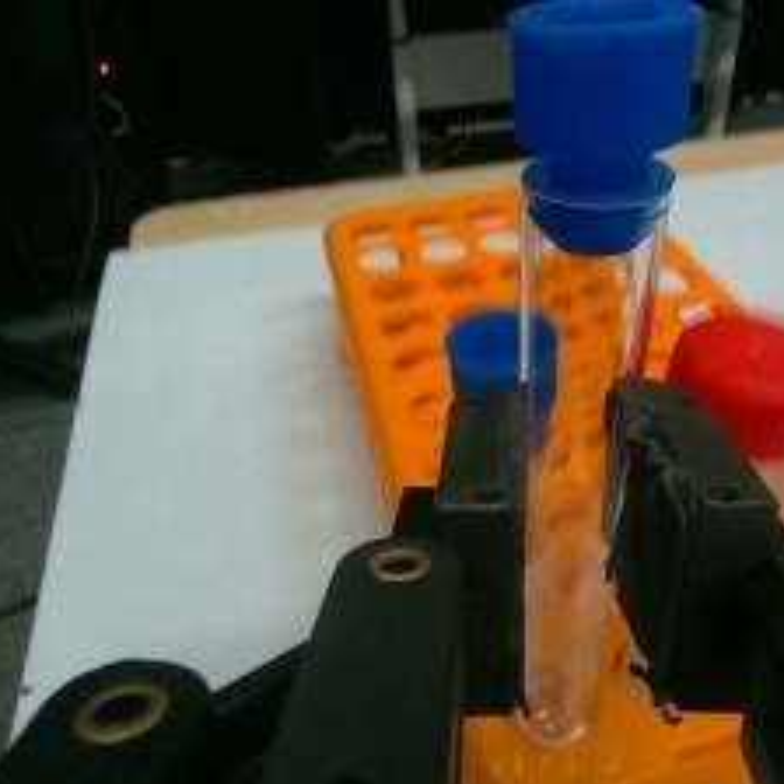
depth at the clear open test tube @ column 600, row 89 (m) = 0.068
